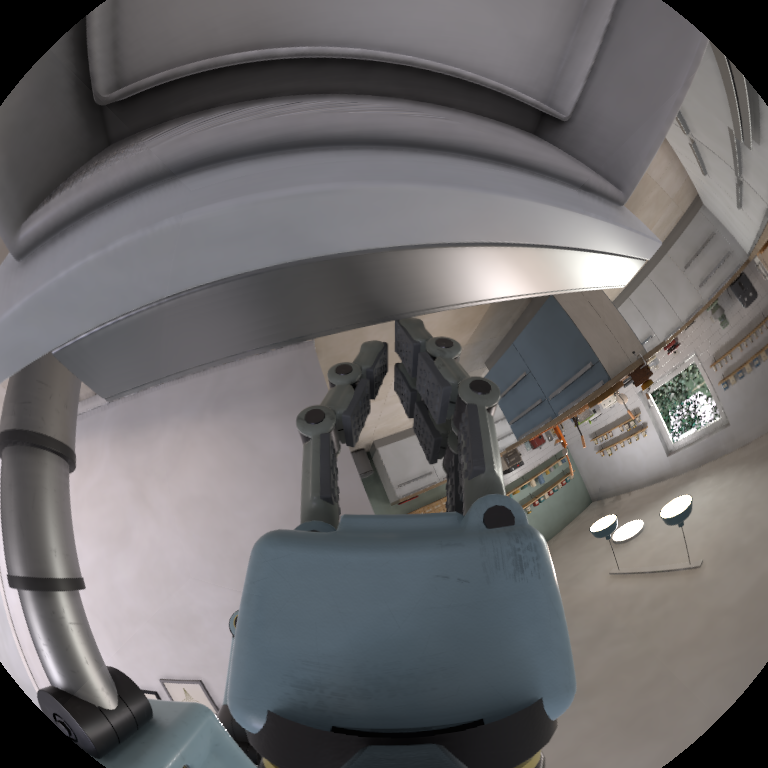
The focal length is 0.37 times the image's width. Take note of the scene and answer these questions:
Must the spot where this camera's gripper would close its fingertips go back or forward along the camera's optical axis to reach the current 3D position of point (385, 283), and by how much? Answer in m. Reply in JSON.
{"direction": "back", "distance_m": 0.072}

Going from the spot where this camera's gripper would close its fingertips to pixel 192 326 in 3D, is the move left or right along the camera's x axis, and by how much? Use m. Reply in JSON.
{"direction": "left", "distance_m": 0.050}

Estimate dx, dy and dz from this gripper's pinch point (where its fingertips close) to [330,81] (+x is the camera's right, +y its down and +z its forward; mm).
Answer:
(-29, -134, -66)

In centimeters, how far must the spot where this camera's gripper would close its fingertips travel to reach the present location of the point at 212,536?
111.7

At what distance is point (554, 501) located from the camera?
415.9 cm

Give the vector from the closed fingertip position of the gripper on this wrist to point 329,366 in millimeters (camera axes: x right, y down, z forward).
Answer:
(-338, -97, 1584)

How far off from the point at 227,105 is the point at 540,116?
196mm

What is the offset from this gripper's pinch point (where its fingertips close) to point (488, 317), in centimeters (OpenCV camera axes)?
(76.0, -47.5, 181.0)

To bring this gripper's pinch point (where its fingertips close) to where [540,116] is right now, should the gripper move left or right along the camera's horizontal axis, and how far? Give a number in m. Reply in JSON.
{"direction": "right", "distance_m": 0.106}

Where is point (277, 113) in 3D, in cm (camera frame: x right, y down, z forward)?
(-2.8, -7.2, 4.8)

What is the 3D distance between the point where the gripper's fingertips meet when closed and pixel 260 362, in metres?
1.217

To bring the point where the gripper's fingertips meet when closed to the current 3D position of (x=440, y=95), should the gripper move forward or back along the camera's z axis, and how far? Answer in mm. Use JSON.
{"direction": "back", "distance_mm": 47}

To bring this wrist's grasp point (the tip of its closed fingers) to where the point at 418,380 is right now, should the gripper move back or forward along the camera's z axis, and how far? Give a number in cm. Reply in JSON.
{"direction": "back", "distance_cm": 2.9}

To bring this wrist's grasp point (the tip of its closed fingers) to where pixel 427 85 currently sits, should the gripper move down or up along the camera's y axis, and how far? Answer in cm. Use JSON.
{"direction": "up", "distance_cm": 15.0}

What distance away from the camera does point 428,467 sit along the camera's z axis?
3.600 m

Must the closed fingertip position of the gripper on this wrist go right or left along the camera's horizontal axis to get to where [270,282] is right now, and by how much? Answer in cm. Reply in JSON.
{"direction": "left", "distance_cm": 2.9}

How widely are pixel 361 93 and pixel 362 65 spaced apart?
1.7 cm

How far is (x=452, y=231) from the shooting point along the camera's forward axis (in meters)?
0.065

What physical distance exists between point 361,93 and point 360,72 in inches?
0.50

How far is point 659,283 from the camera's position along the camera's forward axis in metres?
2.023
